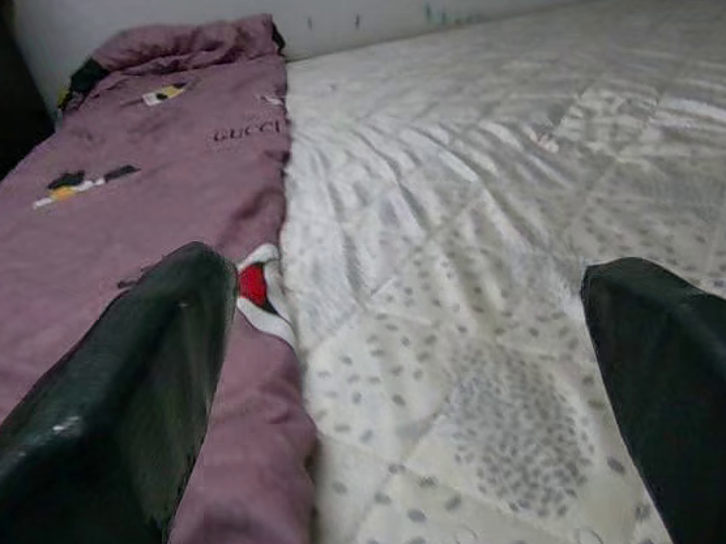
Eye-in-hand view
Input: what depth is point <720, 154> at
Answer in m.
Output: 0.477 meters
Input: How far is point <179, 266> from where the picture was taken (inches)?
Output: 3.3 inches
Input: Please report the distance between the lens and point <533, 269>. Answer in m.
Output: 0.377 meters
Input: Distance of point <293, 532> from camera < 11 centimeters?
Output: no
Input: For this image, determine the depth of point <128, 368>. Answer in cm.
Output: 6.2 centimeters
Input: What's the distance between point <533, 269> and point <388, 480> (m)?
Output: 0.193 meters
